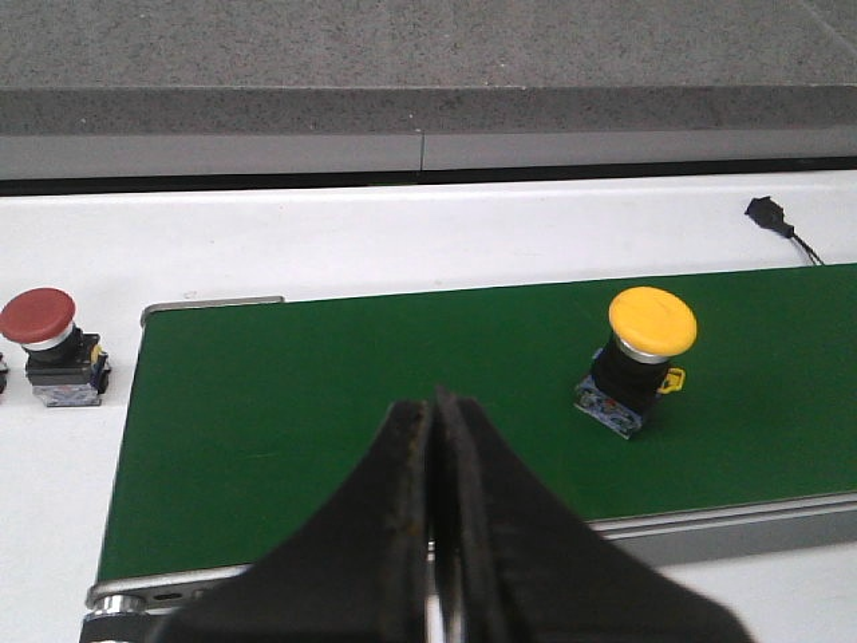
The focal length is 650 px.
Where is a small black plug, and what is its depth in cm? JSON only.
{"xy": [763, 210], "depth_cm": 55.5}
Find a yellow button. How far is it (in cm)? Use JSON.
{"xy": [650, 318], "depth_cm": 29.3}
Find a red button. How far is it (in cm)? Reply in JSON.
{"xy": [40, 314], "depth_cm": 36.3}
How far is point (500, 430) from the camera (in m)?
0.335
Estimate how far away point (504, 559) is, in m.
0.067
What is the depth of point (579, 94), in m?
0.516
